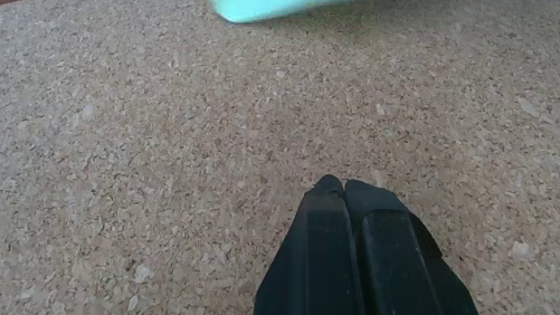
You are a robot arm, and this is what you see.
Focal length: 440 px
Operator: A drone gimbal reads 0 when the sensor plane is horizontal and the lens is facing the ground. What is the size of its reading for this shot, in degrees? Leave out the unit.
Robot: 42
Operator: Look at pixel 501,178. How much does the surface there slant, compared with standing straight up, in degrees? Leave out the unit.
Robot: 90
